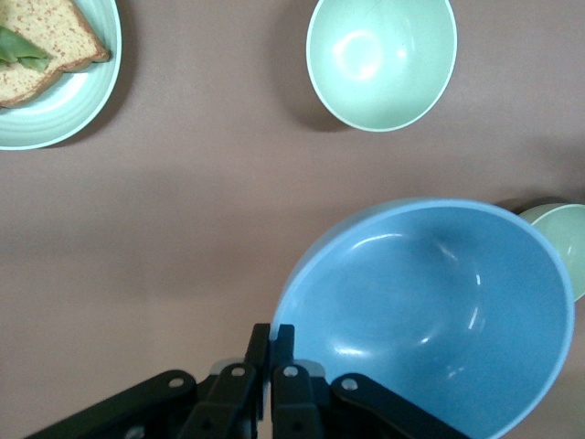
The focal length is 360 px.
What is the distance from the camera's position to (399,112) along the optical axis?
33.6 cm

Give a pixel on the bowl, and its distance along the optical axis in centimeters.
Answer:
[430,311], 19.6 centimeters

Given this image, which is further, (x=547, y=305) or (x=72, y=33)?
(x=72, y=33)

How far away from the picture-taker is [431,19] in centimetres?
31.4

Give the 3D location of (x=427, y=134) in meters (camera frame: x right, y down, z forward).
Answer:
(0.144, -0.097, 0.386)

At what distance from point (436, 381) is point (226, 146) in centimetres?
27.5

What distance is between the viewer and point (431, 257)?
187 mm

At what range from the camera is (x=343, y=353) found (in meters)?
0.199

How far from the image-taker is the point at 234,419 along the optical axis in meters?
0.089

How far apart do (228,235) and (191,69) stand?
0.168 m

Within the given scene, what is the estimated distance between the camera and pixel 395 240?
0.606 feet

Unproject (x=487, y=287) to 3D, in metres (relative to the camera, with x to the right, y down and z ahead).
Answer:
(0.099, 0.033, 0.180)

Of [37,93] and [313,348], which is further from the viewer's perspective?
[37,93]

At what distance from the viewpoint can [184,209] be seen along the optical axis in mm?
368

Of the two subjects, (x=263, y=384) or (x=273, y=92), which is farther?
(x=273, y=92)

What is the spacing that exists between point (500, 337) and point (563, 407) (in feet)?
1.690

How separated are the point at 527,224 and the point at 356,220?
0.070m

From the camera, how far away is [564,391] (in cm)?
52.1
